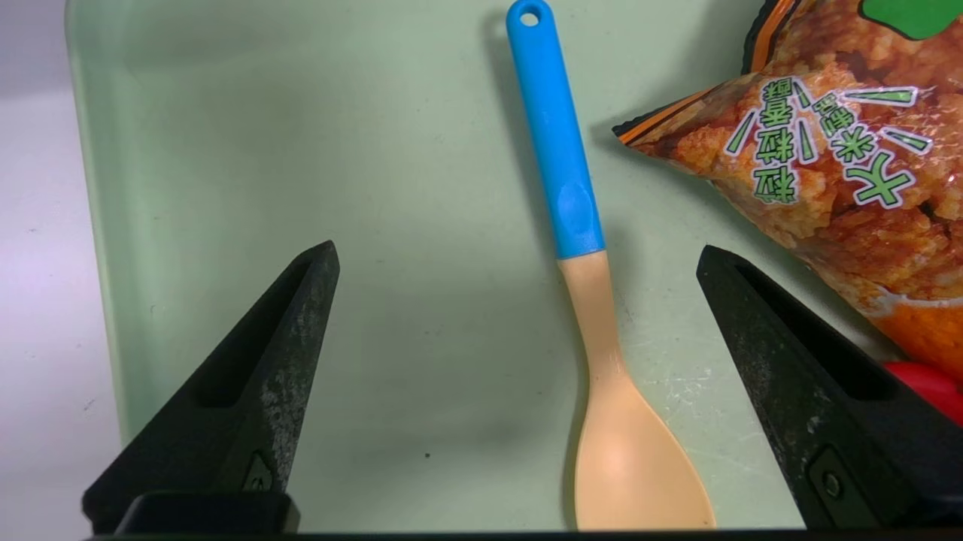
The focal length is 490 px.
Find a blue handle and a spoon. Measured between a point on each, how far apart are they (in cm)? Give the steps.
Blue handle: pixel (536, 49), depth ≈ 13.8 cm
Spoon: pixel (640, 491), depth ≈ 15.1 cm
Offset across the image ≈ 13.6 cm
Depth offset = 15.1 − 13.8 = 1.3 cm
Straight-line distance = √(offset across the image² + depth offset²) = √(13.6² + 1.3²) = 13.7 cm
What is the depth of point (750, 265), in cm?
10.7
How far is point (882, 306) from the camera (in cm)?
13.1
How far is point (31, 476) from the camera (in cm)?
15.9
